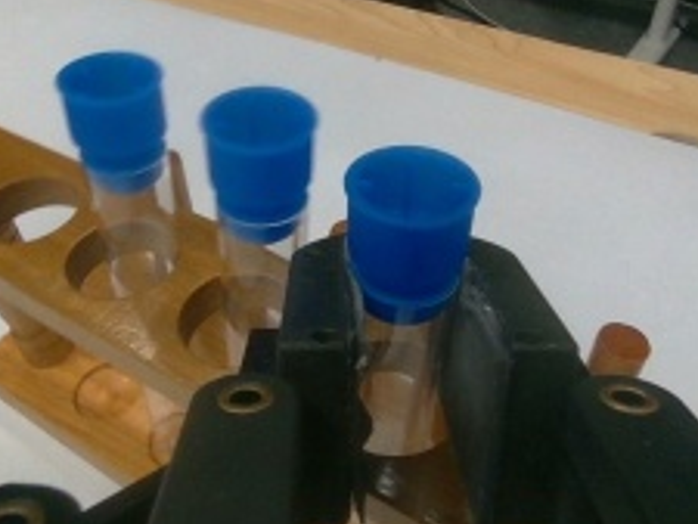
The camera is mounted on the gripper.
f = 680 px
Measuring x from the photo's centre, increasing to the left, is the end test tube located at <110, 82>'s horizontal error positive or negative?
Positive
Passing an item from the spot of the end test tube to the spot of the blue cap located at <411, 187>, which image direction does it move: right or left?
Right
